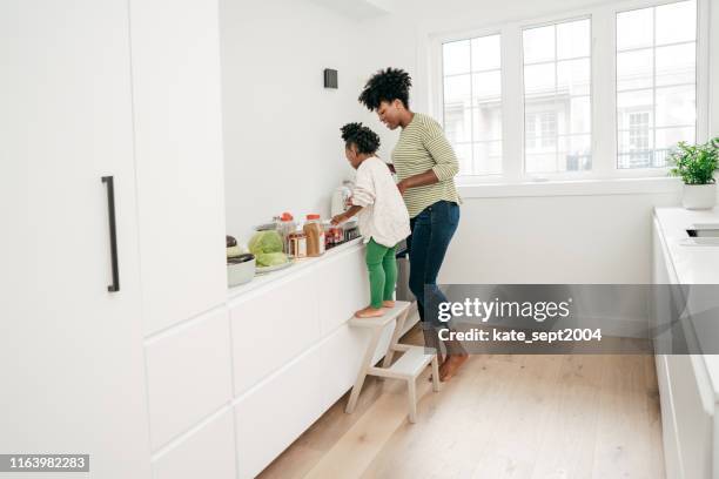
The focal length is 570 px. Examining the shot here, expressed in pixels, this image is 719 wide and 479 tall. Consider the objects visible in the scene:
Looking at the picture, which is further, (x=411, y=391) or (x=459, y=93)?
(x=459, y=93)

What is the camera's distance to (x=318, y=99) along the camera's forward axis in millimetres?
3396

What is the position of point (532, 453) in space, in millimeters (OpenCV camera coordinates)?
(666, 825, 2174)

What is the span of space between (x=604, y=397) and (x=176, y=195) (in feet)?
7.11

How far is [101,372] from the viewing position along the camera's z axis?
4.41 ft

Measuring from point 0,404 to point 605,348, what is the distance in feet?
10.5

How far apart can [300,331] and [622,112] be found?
95.1 inches

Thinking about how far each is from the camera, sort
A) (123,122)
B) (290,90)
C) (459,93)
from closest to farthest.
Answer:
(123,122)
(290,90)
(459,93)

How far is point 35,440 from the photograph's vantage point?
1.18m

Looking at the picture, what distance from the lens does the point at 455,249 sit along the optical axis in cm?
385

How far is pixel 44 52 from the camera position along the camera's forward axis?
1.18 metres

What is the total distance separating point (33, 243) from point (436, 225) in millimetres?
1976

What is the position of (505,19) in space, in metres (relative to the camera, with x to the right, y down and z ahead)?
(0.92, -1.39, 3.57)

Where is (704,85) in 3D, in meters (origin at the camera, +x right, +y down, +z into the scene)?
(1.92, -0.86, 3.15)

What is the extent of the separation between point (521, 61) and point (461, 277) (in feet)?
4.78

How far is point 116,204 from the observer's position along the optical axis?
4.53 feet

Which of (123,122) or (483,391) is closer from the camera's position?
(123,122)

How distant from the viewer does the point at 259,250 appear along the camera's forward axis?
2266 mm

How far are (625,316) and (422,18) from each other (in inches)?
91.6

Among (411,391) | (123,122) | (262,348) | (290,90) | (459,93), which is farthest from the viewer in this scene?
(459,93)

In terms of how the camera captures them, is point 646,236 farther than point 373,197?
Yes

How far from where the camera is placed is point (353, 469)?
6.95 feet

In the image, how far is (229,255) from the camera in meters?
1.96
